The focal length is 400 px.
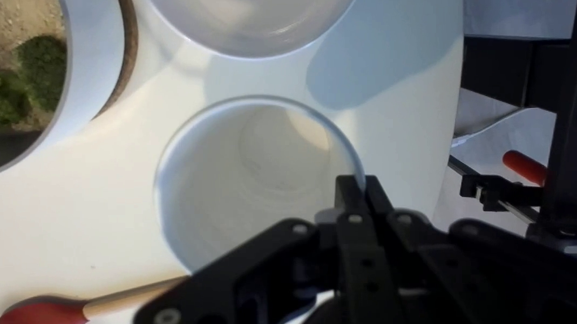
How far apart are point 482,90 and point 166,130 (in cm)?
44.7

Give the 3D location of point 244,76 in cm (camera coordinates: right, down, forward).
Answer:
(-4.0, -7.8, 35.8)

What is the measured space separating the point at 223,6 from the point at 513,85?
15.12 inches

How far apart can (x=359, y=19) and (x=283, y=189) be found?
0.577 ft

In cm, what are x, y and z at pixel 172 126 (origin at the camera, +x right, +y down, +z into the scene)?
(-10.9, -3.3, 37.1)

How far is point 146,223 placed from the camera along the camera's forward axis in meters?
0.40

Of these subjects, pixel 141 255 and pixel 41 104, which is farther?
pixel 141 255

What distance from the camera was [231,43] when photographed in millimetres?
324

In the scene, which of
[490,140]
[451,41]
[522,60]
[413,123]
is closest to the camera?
[451,41]

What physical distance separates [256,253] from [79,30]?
204 millimetres

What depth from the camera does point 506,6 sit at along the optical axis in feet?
3.62

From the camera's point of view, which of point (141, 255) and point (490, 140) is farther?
point (490, 140)

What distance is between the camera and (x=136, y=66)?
35.3cm

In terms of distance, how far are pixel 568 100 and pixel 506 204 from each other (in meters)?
0.12

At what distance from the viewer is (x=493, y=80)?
1.789ft

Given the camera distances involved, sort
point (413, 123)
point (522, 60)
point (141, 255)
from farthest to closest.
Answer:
point (522, 60), point (141, 255), point (413, 123)

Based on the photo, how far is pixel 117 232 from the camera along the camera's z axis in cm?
40.4

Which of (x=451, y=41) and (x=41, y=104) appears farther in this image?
(x=451, y=41)

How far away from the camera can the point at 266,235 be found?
117mm

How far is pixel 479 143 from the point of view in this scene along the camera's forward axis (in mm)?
1211

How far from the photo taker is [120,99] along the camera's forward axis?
1.186 ft

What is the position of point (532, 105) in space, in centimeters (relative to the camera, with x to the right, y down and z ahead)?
(29.4, -6.9, 48.2)
